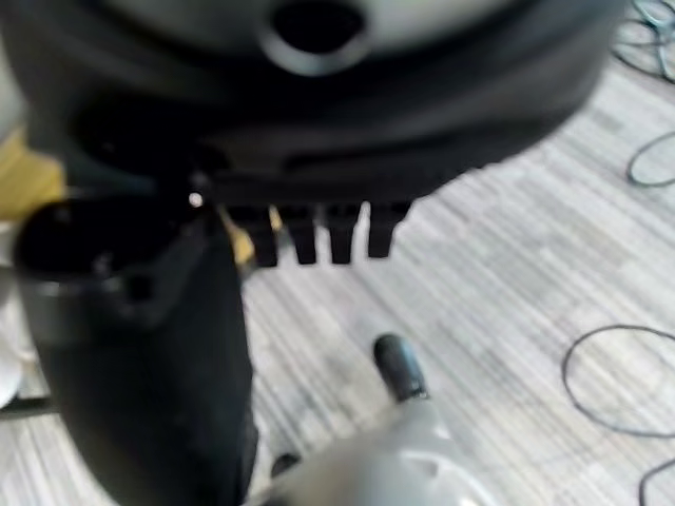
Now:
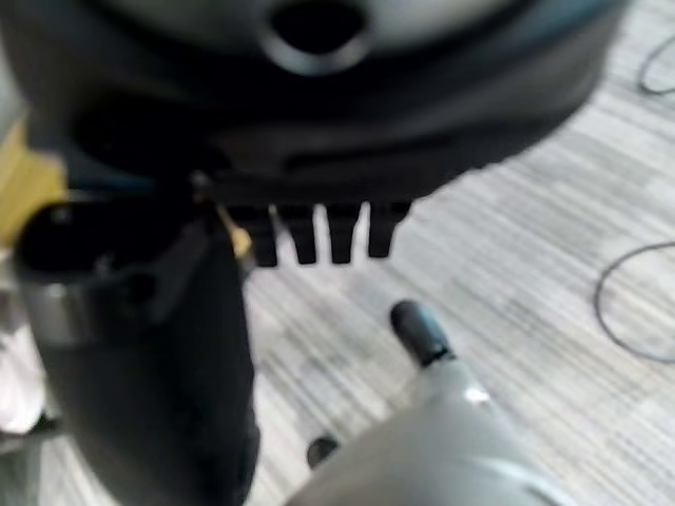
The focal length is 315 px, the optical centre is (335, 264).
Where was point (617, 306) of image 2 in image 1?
[581, 372]
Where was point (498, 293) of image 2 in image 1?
[476, 342]
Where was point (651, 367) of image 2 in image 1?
[604, 434]
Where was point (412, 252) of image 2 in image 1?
[403, 289]
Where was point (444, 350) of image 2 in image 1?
[420, 389]
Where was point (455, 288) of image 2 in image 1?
[437, 330]
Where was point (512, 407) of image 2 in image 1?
[473, 451]
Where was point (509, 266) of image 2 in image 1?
[490, 318]
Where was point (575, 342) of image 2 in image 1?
[539, 399]
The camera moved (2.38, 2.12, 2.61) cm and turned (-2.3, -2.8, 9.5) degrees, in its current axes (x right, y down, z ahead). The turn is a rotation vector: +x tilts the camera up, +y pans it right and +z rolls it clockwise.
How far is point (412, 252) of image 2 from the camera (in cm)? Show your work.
In image 1: (403, 289)
Lens distortion: small
Without the rotation = (403, 289) rotated by (2.3, 2.8, -9.5) degrees = (421, 264)
Shift in y = 264 - 252 = 12 px
Pixels from centre = 264 - 264 = 0 px
Depth = (focal length * move down - pixels from centre * move ahead) / shift = (315 * 2.12 - 0 * 2.61) / 12 = (667.8 - 0) / 12 = 667.8 / 12 = 55.6 cm
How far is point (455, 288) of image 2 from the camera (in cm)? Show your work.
In image 1: (437, 330)
Lens distortion: small
Without the rotation = (437, 330) rotated by (2.3, 2.8, -9.5) degrees = (462, 299)
Shift in y = 299 - 288 = 11 px
Pixels from centre = 299 - 264 = 35 px
Depth = (focal length * move down - pixels from centre * move ahead) / shift = (315 * 2.12 - 35 * 2.61) / 11 = (667.8 - 91.35) / 11 = 576.45 / 11 = 52.4 cm
